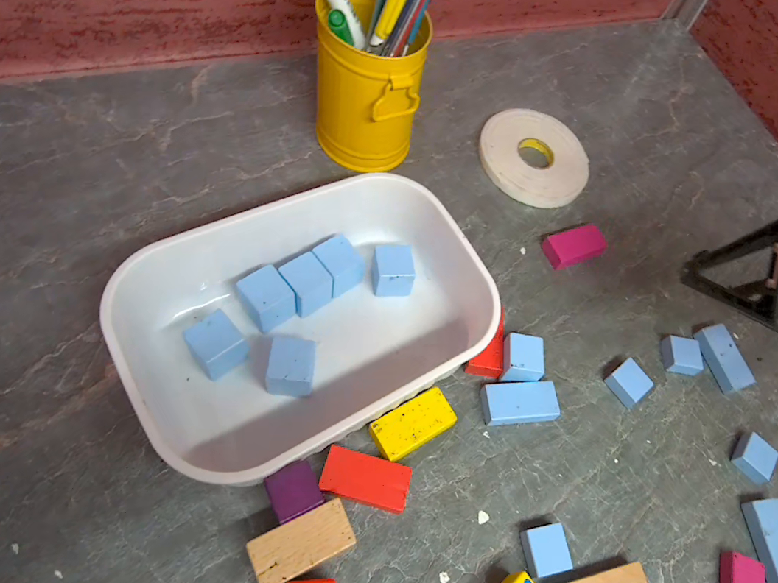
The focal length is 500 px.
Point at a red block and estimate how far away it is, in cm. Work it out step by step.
Location: (366, 480)
Endpoints: (324, 466), (408, 492)
Size in the image = √((408 - 324)² + (492 - 466)²) = 88 px
True size ≈ 6.0 cm
Distance = focal length · true size / size in the image = 500 · 6.0 / 88 = 34.1 cm
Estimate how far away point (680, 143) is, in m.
0.616
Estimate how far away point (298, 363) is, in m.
0.347
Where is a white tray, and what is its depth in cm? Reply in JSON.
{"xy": [224, 430], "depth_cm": 34.5}
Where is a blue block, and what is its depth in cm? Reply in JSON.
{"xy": [764, 513], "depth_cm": 40.8}
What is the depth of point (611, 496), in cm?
39.8
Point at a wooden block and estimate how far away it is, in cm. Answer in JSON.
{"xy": [307, 541], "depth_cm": 30.4}
